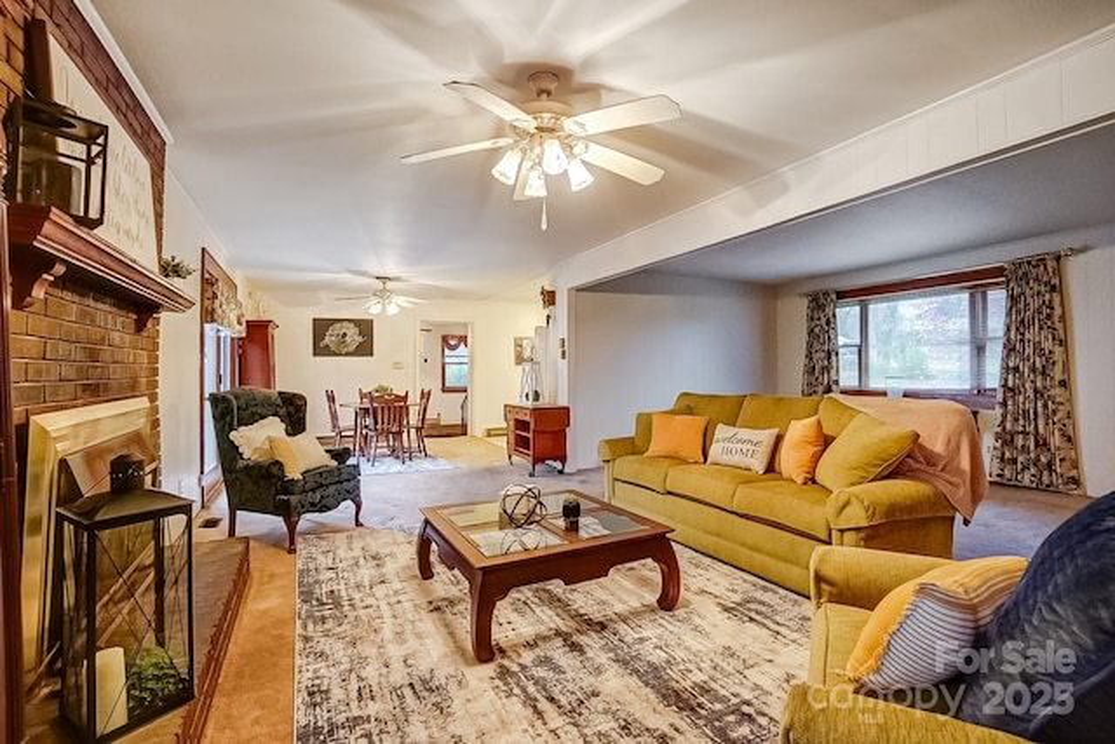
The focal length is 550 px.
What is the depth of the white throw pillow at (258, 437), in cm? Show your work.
Edges: (228, 434), (286, 434)
Physical size ≈ 39.3 cm
Size in the image = 286 − 228 = 58 px
Depth = focal length × physical size / size in the image = 550 × 39.3 / 58 = 372.7 cm
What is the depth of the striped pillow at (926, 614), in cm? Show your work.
Edges: (846, 675), (1028, 560)
Physical size ≈ 42.7 cm
Size in the image = √((1028 − 846)² + (675 − 560)²) = 215 px
Depth = focal length × physical size / size in the image = 550 × 42.7 / 215 = 109.2 cm
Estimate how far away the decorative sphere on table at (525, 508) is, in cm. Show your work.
Edges: (499, 506), (546, 506)
Physical size ≈ 24.7 cm
Size in the image = 546 − 499 = 47 px
Depth = focal length × physical size / size in the image = 550 × 24.7 / 47 = 289.0 cm
